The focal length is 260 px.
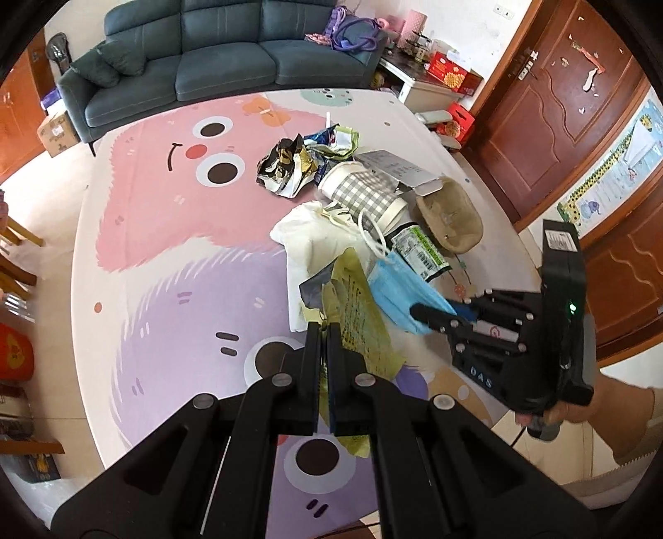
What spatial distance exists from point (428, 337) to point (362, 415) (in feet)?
0.824

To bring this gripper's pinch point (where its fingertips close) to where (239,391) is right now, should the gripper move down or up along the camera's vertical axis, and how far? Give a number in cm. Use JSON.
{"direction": "down", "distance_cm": 8.8}

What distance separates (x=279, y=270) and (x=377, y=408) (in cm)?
23.5

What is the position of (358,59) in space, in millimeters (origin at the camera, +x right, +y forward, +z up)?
(247, 1498, 1635)

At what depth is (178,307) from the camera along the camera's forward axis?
0.247m

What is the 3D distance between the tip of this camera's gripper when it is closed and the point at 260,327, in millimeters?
146

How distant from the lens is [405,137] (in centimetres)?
47.3

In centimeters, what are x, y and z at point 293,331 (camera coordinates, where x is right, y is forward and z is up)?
(-3.4, 25.1, -6.4)

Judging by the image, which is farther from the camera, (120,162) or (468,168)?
(468,168)

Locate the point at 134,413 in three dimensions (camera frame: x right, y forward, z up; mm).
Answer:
(-204, 178, -154)

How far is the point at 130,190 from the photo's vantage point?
0.300m

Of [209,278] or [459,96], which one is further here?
[459,96]

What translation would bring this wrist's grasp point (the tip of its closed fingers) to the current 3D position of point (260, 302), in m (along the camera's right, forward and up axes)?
(-0.072, 0.138, -0.003)

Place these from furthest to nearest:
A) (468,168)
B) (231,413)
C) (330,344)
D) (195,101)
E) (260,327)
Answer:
1. (468,168)
2. (195,101)
3. (260,327)
4. (330,344)
5. (231,413)

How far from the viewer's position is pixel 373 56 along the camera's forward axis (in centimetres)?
145.2

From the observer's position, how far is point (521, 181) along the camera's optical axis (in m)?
1.669

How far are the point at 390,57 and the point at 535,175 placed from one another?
162.3cm

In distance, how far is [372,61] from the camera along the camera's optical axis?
150.0 cm

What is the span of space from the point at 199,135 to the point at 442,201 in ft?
1.413

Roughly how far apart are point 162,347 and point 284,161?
10.71 inches

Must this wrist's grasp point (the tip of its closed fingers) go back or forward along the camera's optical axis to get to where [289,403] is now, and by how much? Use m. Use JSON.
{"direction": "back", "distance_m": 0.057}

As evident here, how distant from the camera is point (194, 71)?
44.14 inches

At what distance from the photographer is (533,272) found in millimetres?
385

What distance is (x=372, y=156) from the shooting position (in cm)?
36.2

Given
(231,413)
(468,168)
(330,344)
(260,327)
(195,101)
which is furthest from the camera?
(468,168)

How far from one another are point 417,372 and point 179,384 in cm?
26.1

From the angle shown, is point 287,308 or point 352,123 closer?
point 287,308
